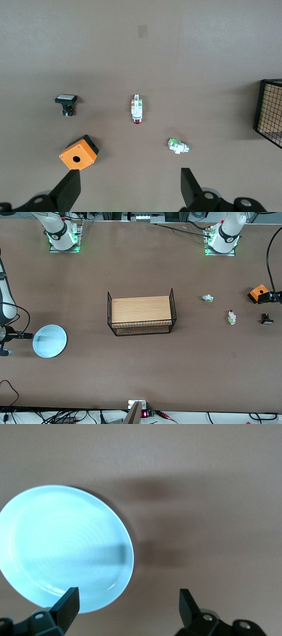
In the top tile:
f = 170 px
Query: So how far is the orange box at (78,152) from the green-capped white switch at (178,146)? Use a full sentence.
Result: The actual distance between the orange box at (78,152) and the green-capped white switch at (178,146) is close to 28.8 centimeters.
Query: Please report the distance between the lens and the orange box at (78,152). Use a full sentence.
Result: Along the camera's viewing axis, the orange box at (78,152) is 48.3 centimeters out.
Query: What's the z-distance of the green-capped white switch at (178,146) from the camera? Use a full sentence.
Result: Measured from the camera, the green-capped white switch at (178,146) is 50.9 centimeters away.
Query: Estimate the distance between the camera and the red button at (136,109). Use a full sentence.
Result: Seen from the camera, the red button at (136,109) lies at a depth of 47.5 centimeters.
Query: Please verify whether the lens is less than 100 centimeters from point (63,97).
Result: Yes
